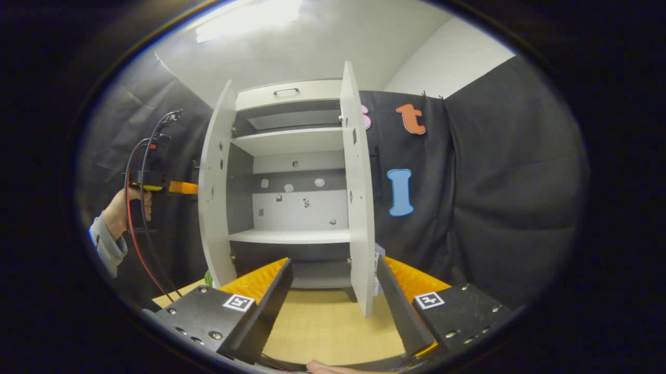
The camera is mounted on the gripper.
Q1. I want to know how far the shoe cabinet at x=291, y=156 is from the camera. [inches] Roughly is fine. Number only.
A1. 33

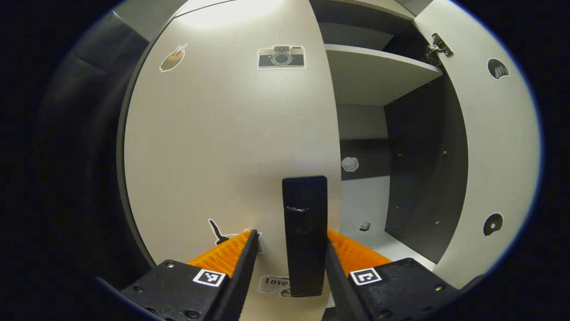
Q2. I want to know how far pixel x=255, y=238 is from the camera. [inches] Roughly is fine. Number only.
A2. 5

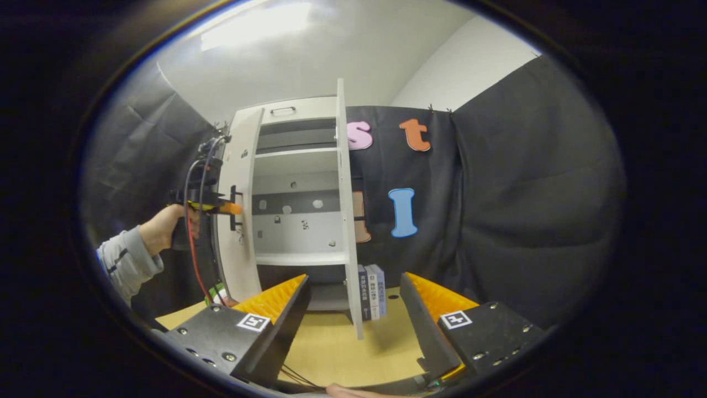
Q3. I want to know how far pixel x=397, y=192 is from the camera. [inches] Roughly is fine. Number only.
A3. 41

